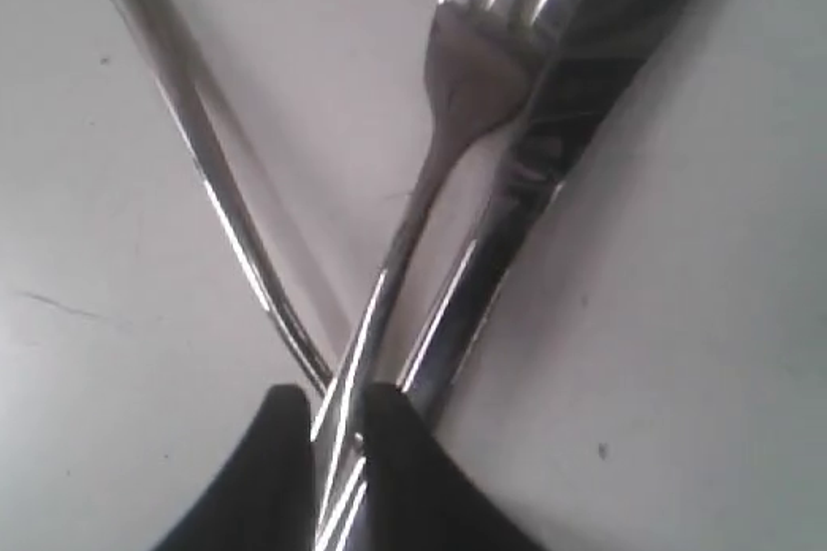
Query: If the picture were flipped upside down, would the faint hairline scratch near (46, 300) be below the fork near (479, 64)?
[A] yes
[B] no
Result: [B]
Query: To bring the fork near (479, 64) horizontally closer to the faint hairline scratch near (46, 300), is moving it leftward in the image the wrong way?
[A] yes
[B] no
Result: [B]
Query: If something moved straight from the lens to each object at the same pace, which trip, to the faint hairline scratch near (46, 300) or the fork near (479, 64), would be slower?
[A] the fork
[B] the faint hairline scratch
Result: [B]
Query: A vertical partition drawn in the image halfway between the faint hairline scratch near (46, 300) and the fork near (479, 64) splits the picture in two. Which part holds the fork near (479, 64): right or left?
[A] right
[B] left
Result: [A]
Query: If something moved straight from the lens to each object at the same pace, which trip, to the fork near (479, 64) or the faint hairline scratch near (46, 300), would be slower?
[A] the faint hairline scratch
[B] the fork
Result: [A]
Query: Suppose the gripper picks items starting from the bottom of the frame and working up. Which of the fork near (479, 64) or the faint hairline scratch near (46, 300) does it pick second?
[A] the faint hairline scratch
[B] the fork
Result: [B]
